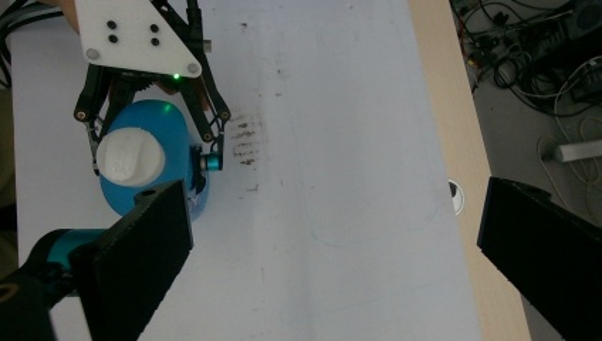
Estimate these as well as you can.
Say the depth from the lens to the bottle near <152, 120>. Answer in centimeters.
20.5

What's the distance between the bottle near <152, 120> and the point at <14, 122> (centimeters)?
23.7

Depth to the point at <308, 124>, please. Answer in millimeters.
394

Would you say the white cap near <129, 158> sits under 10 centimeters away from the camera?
No

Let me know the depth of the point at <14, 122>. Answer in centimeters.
32.5

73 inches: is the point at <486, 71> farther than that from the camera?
No

